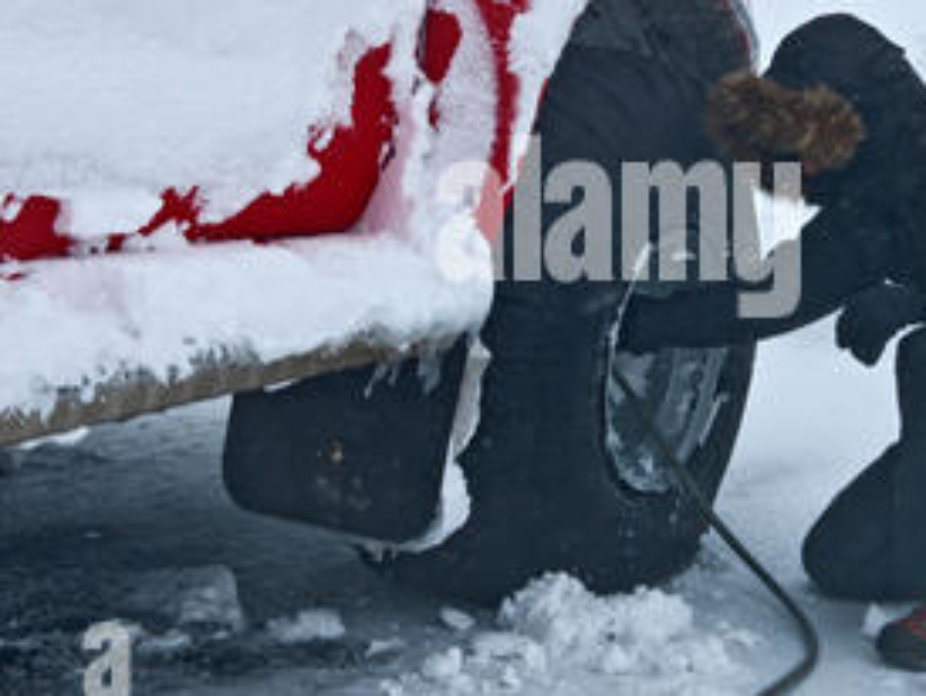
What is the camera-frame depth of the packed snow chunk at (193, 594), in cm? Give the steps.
Edge pixels: (124, 600), (240, 600)
Actual size across the view: about 19.7 cm
Size in pixels = 240 - 124 = 116 px
Focal length: about 1390 px
Depth = focal length * actual size / size in pixels = 1390 * 19.7 / 116 = 236.1 cm
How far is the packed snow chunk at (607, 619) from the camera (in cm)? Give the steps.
Edge pixels: (501, 607), (690, 633)
Actual size across the view: about 30.8 cm
Size in pixels = sqrt((690 - 501)^2 + (633 - 607)^2) = 191 px
Depth = focal length * actual size / size in pixels = 1390 * 30.8 / 191 = 224.1 cm
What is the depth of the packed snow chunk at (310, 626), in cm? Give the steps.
Edge pixels: (264, 630), (344, 624)
Actual size across the view: about 13.0 cm
Size in pixels = sqrt((344 - 264)^2 + (630 - 624)^2) = 80 px
Depth = focal length * actual size / size in pixels = 1390 * 13.0 / 80 = 225.9 cm
